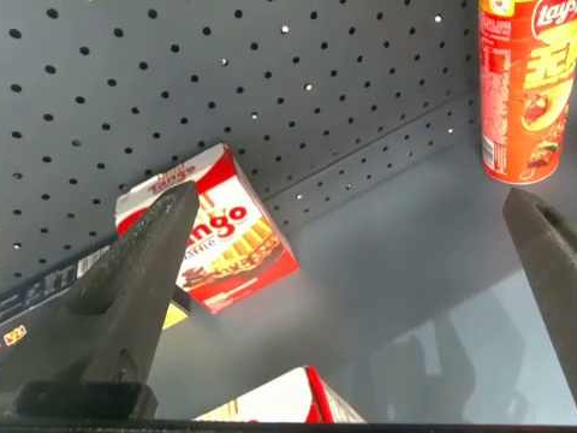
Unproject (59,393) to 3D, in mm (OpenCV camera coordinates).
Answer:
(-36, 28, 63)

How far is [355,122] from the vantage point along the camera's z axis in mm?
357

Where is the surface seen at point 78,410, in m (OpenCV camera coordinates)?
(-0.032, 0.030, 0.063)

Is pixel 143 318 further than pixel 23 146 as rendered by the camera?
No

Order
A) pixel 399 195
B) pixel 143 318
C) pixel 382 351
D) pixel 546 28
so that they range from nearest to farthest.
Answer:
pixel 143 318 < pixel 546 28 < pixel 382 351 < pixel 399 195

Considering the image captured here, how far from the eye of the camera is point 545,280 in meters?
0.094

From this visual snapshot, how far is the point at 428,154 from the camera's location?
40.8 cm

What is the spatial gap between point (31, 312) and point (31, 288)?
0.087 feet

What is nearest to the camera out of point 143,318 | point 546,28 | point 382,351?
point 143,318

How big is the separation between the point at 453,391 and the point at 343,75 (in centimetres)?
25.9

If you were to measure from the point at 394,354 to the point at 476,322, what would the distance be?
68 millimetres

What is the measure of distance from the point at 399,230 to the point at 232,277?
0.536 feet

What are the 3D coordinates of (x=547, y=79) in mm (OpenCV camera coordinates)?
(187, -99, 269)

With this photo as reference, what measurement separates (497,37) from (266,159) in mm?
203

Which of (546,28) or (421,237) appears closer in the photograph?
(546,28)

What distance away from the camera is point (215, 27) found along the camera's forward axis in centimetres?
27.5

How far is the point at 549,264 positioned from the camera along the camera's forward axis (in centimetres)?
9.1

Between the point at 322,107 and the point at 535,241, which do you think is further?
the point at 322,107

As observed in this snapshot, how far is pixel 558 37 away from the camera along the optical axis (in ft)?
0.807

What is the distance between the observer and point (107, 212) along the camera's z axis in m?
0.342

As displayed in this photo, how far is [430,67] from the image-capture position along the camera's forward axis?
343 millimetres

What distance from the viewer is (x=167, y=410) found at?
344 millimetres

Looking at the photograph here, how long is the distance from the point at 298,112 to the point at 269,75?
0.041 meters
